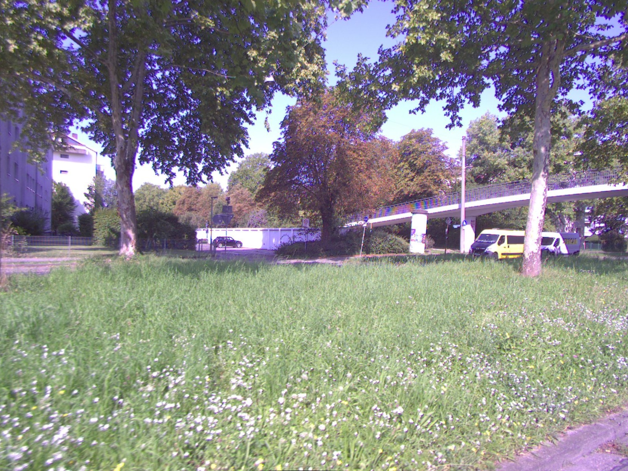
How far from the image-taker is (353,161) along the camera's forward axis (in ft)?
105

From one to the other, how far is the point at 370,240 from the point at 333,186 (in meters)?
6.11

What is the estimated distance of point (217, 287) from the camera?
673 cm

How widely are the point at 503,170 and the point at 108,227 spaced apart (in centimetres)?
4590

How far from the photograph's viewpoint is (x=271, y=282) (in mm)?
6682

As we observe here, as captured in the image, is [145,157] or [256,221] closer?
[145,157]

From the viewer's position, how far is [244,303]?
5527 millimetres

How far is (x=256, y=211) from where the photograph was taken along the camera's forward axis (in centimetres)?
6076

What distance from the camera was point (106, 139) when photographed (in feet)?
70.2

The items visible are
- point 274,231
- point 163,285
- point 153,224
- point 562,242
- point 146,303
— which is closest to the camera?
point 146,303

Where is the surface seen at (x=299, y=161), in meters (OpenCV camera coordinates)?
(-1.13, -5.41, 29.47)

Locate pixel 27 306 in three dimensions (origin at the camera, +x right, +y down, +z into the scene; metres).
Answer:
(-3.34, 0.80, 4.42)

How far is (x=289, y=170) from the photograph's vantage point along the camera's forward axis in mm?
27862

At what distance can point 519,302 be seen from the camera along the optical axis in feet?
19.2

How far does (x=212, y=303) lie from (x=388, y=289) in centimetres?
291

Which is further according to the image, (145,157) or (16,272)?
(145,157)

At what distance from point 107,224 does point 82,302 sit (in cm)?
2930

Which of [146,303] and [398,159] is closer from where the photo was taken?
[146,303]

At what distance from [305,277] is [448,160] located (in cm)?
4614

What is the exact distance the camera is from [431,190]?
161ft

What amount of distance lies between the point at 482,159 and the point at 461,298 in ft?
162

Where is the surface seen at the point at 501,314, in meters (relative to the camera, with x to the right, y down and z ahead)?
(2.48, 1.01, 5.17)

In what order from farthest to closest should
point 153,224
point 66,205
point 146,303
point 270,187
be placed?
point 66,205, point 270,187, point 153,224, point 146,303
